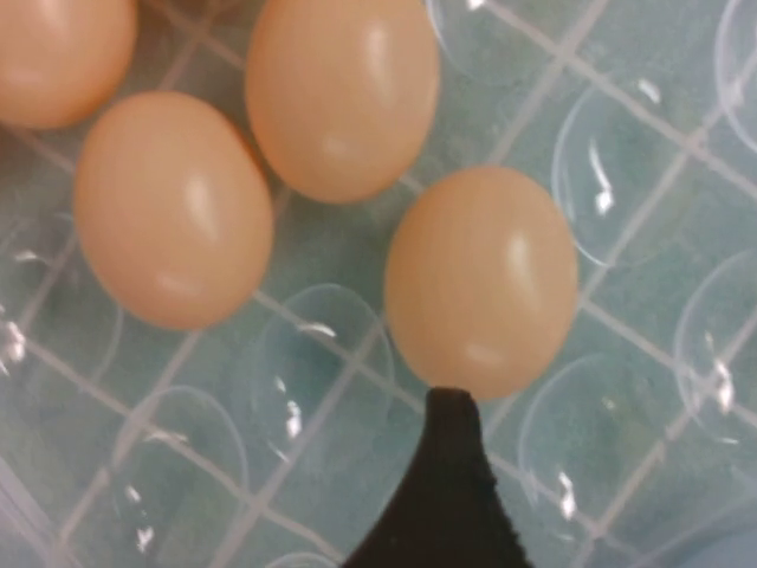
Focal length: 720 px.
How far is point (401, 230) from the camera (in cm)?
17.1
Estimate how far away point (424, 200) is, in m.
0.168
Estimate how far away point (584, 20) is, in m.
0.186
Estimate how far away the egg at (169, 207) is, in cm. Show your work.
Real size ≈ 5.4 cm
Edges: (116, 105), (226, 317)
Size in the image = √((226 - 116)² + (317 - 105)²) = 239 px
Depth = focal length × real size / size in the image = 720 × 5.4 / 239 = 16.3 cm
